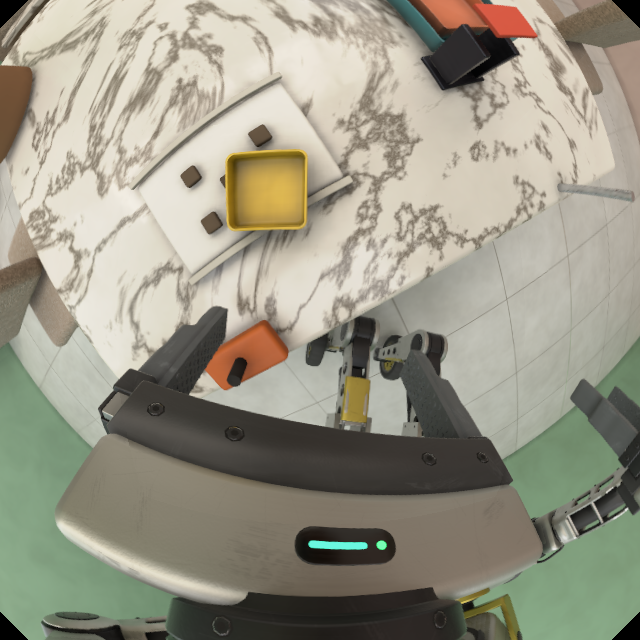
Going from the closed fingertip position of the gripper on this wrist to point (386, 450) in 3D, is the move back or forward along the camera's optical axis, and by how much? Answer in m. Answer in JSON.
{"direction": "back", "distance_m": 0.092}

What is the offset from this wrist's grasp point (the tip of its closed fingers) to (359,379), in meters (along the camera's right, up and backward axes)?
(0.102, -0.138, -0.499)

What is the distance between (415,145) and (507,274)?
47.19 inches

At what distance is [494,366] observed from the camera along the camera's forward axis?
134.9 cm

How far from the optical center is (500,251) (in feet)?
3.474

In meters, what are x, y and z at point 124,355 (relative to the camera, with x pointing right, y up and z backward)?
(-0.364, -0.066, -0.387)

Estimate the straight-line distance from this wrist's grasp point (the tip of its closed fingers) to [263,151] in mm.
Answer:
217

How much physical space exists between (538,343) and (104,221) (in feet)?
6.821

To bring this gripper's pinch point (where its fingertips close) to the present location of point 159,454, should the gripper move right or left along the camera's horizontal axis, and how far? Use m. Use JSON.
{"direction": "left", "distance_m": 0.033}

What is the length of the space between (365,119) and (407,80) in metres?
0.094

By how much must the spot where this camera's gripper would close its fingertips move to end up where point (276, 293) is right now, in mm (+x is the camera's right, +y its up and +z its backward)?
(-59, 50, -200)

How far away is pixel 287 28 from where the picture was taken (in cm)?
19.1

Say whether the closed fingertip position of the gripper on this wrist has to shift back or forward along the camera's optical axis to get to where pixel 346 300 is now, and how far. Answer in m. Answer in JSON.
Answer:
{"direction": "forward", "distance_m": 0.207}

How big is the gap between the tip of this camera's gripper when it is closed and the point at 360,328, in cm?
55.7

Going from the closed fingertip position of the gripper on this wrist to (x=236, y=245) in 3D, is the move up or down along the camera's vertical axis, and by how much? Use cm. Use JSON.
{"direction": "up", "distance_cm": 10.7}

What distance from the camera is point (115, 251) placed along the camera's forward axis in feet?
1.020

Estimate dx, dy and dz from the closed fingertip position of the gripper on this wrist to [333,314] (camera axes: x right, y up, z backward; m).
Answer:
(0.020, 0.022, -0.215)

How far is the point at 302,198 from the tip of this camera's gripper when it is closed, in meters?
0.203

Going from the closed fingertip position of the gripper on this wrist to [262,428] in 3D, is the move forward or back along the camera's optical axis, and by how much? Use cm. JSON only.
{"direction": "back", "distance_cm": 9.4}

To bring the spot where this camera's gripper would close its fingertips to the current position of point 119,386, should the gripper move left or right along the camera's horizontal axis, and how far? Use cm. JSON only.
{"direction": "left", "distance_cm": 6.3}
